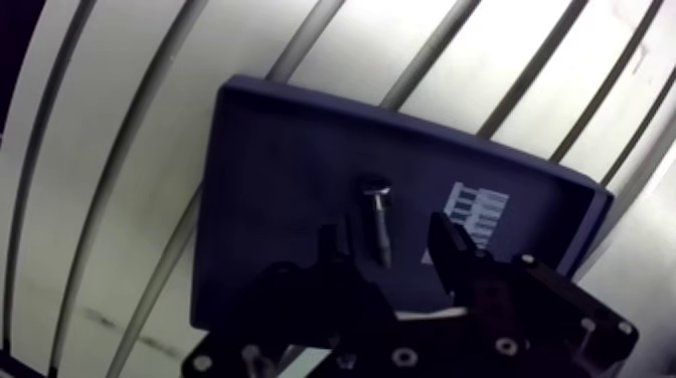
At which pixel can you see a dark navy tray, and how far away, in centimeters?
(273, 181), 18.0 centimeters
Find the depth of point (148, 27).
15.0 centimeters.
In this picture, how far from the camera is point (524, 32)?
16.1 centimeters.
i need the depth for the white printed label
19.4 centimeters.
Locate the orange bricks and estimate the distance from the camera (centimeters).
Not visible.
